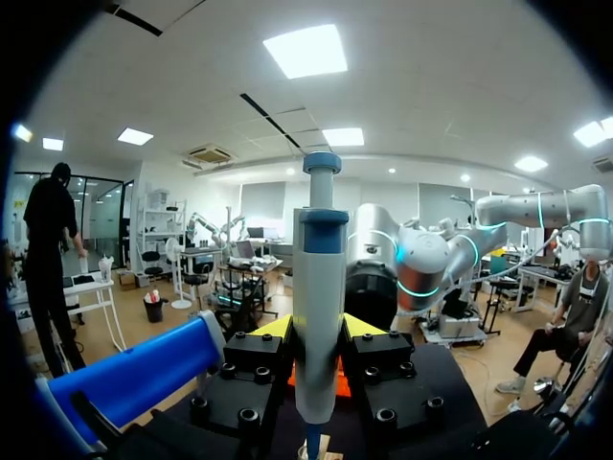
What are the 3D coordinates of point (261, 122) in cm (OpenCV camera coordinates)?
(-74.8, -164.3, 243.1)

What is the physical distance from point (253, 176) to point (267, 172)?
609 millimetres

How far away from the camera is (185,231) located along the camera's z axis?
13.381 feet

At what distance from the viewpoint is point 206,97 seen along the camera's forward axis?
1637mm

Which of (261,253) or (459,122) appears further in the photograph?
(261,253)

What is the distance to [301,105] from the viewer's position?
6.728 ft

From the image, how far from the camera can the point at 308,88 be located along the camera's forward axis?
1701 mm

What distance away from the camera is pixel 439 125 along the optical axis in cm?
200.5

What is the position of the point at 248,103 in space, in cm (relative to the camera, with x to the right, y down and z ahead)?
(-79.8, -161.8, 193.3)

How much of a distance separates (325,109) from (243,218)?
226.0cm

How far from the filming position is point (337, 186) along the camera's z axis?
5.177m

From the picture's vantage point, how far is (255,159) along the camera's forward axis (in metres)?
4.051

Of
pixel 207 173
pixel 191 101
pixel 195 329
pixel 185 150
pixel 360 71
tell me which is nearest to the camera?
pixel 195 329

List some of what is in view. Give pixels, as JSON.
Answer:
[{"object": "pipette", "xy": [316, 307]}]

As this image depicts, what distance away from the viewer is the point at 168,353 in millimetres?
164

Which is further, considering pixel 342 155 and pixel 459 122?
pixel 342 155

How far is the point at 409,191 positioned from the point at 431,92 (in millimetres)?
3595

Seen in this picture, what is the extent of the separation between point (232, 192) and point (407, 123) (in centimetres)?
540.0
